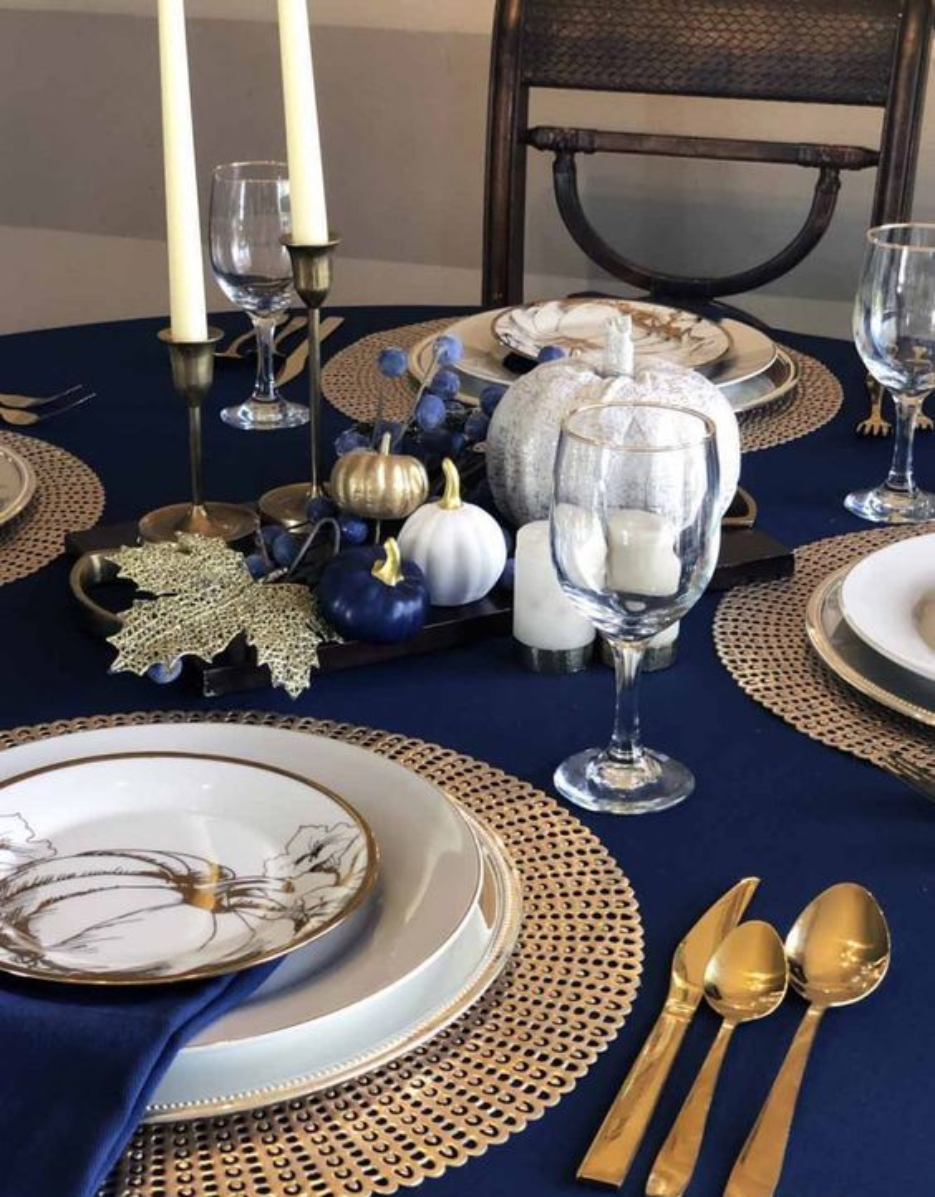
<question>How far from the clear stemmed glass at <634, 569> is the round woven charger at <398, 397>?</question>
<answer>60 cm</answer>
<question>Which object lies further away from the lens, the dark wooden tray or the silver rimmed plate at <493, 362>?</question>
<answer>the silver rimmed plate</answer>
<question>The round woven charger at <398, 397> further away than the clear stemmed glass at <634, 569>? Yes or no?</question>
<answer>yes</answer>
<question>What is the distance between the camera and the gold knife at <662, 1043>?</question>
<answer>121 cm</answer>
